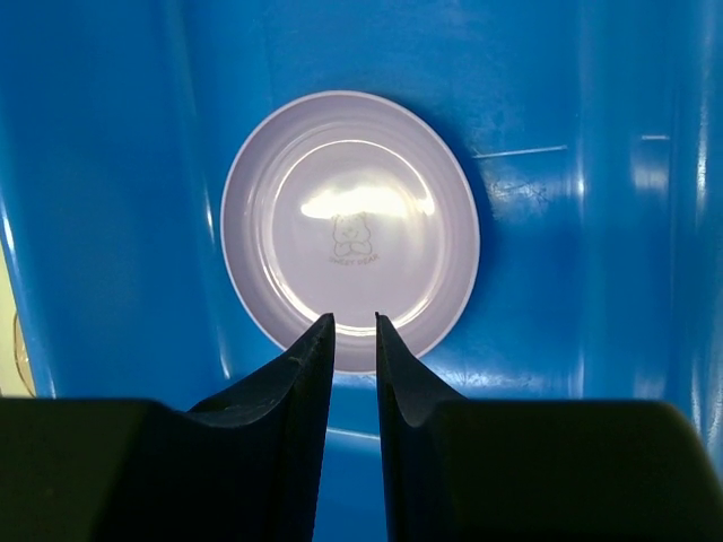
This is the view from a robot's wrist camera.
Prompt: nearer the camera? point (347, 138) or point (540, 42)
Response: Point (540, 42).

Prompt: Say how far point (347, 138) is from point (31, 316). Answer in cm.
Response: 23.4 cm.

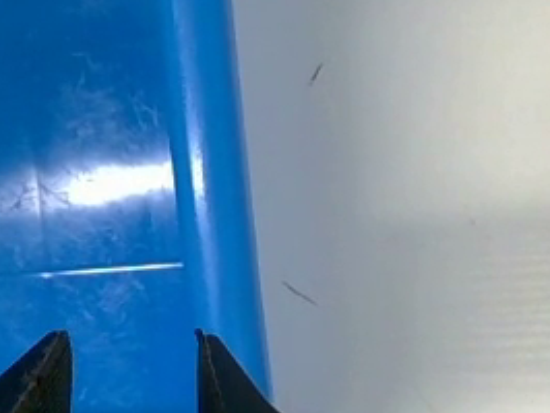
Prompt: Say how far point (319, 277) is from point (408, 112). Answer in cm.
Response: 8.1 cm.

